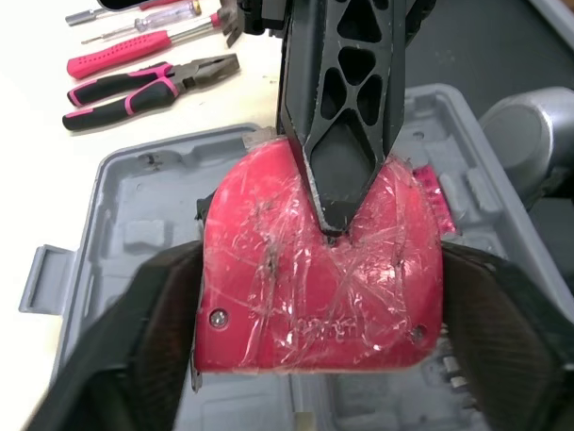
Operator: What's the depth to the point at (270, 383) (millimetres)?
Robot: 177 mm.
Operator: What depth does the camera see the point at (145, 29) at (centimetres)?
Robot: 38.5 cm.
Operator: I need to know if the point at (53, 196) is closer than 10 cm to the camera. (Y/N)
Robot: N.
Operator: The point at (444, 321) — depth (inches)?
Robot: 3.5 in.
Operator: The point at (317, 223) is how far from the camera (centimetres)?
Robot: 8.3 cm.
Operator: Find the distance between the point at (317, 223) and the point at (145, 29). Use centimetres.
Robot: 39.2 cm.
